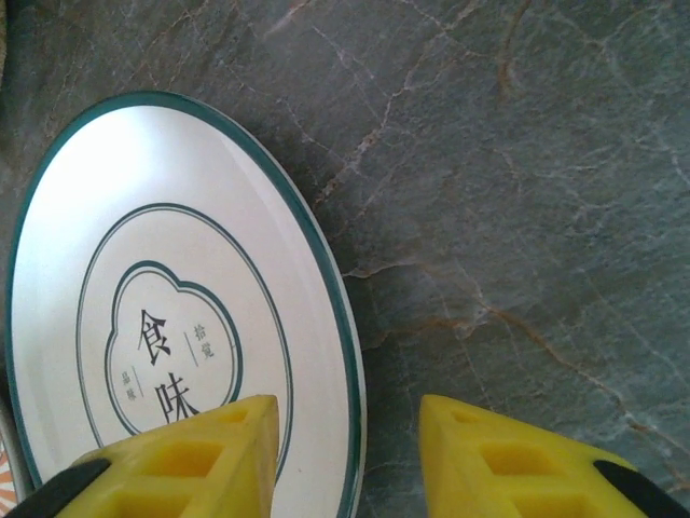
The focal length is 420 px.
Is it the case that the spot at (x=376, y=439) lies farther from the camera than the spot at (x=507, y=154)?
yes

For the spot at (x=509, y=46) and the spot at (x=261, y=244), which is farther from the camera?
spot at (x=261, y=244)

depth of the spot at (x=354, y=220)
In cm, please.
11.7

Straight-line distance, the spot at (x=509, y=46) to the spot at (x=376, y=439)? In cm, please.
10.5

So how far away from us is the spot at (x=474, y=147) in this picture? In cm, please.
10.0

The spot at (x=234, y=158) is how far from the camera? In cm, please.
11.6

How far off is the spot at (x=507, y=154) from the spot at (x=474, y=147)? In cm, please.
0.8

